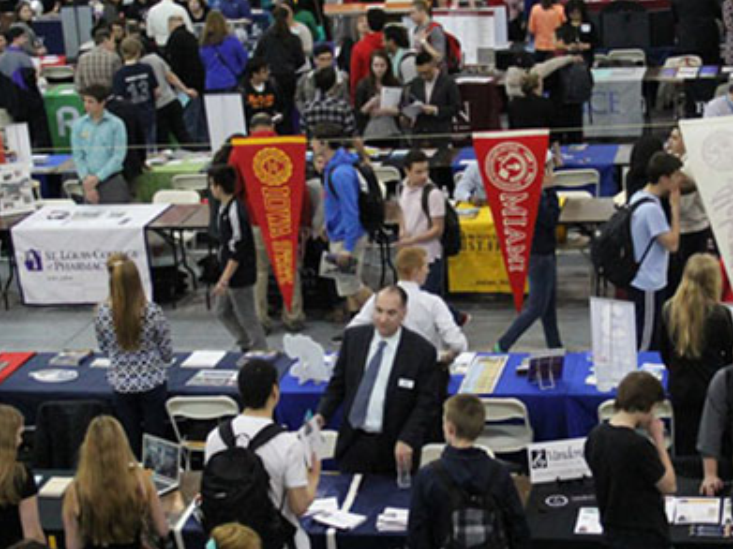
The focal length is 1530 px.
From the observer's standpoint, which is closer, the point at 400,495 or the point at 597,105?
the point at 400,495

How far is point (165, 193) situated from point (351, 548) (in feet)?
18.3

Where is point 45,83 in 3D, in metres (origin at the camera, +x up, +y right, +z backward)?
(1.99, -3.34, -15.98)

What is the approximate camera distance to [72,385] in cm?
770

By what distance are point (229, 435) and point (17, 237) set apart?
5.59m

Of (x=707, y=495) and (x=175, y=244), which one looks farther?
(x=175, y=244)

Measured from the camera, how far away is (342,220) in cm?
910

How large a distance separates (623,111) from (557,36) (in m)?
0.91

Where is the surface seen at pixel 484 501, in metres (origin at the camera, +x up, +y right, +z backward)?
(-0.74, 0.39, -4.99)

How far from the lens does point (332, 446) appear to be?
6.68 metres

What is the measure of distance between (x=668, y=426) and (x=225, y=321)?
2.89 m

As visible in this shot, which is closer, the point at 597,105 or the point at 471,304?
the point at 471,304

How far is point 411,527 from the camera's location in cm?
507

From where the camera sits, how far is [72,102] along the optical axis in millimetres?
14695

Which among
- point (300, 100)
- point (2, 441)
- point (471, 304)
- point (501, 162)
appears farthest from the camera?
point (300, 100)

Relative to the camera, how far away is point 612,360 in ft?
22.3

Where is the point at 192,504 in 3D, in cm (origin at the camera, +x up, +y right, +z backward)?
(-94, -71, -620)

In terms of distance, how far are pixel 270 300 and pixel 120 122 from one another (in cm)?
169

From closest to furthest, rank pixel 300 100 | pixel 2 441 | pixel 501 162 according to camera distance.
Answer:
pixel 2 441 → pixel 501 162 → pixel 300 100

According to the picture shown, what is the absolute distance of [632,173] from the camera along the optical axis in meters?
8.27

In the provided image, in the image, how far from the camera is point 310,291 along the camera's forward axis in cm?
1018

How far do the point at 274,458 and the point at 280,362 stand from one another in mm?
2561

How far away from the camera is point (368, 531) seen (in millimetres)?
5777
